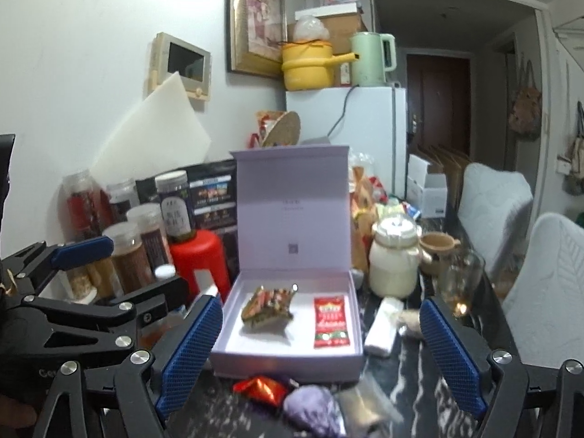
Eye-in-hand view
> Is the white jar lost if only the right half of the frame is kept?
No
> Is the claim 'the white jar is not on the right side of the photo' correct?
No
